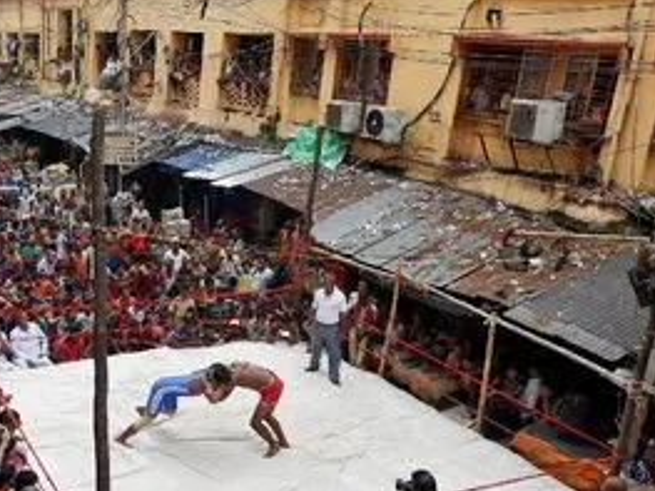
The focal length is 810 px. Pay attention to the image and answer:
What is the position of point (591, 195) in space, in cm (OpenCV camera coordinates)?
(388, -70, 1279)

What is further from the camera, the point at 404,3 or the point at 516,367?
the point at 404,3

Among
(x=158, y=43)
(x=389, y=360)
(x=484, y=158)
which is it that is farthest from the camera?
(x=158, y=43)

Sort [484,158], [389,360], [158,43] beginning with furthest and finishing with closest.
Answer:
[158,43]
[484,158]
[389,360]

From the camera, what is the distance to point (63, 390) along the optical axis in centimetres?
950

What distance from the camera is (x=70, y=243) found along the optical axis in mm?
15666

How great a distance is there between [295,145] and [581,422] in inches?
375

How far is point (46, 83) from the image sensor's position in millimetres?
34420

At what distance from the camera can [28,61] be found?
36.8 meters

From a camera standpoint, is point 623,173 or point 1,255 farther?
point 1,255

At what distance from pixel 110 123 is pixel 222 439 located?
661 inches

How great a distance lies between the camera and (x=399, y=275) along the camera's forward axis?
1155cm

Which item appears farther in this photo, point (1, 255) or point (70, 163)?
point (70, 163)

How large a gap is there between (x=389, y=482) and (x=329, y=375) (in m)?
2.45

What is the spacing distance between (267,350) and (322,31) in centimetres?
888

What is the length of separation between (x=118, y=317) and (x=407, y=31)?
25.8 feet

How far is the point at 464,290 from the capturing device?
1125cm

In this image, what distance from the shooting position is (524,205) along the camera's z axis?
546 inches

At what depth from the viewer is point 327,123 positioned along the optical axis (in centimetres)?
1698

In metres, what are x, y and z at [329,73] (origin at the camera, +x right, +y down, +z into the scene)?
(-0.01, -3.64, 17.92)

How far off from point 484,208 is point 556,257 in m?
2.52

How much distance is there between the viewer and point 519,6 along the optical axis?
14.2 metres

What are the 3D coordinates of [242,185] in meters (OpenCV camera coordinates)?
(-1.80, -1.21, 16.97)
